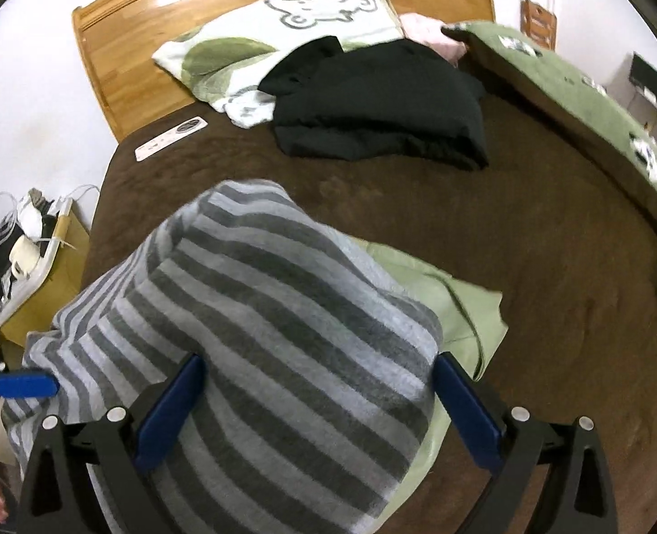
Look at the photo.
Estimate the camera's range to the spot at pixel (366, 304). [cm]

10.2

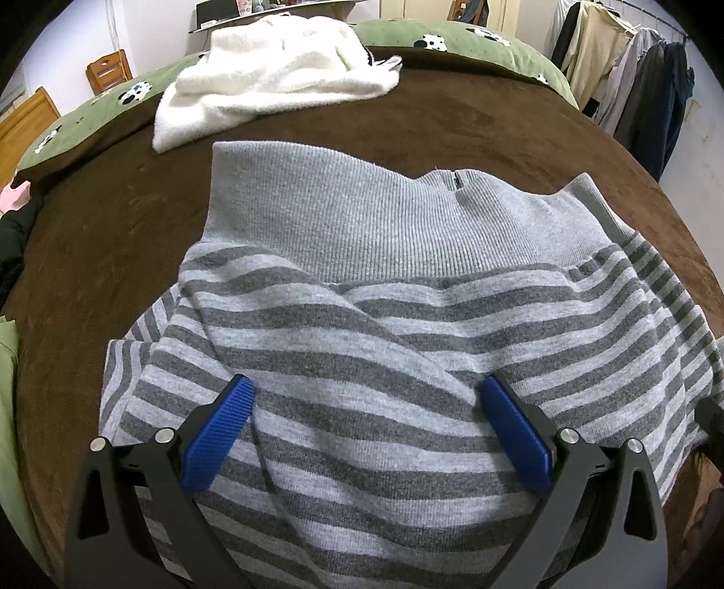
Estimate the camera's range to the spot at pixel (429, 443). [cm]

8.6

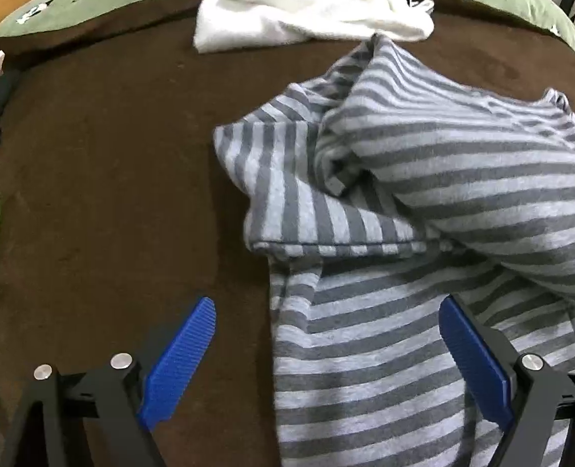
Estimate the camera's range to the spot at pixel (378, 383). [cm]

14.1

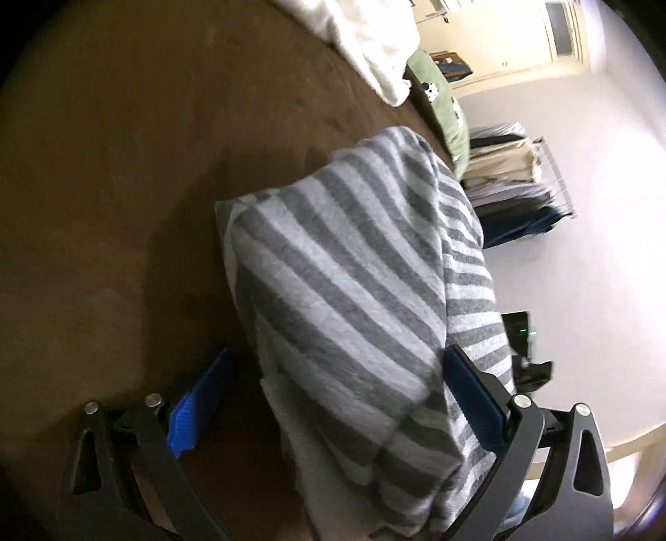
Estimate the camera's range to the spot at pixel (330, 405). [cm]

8.3

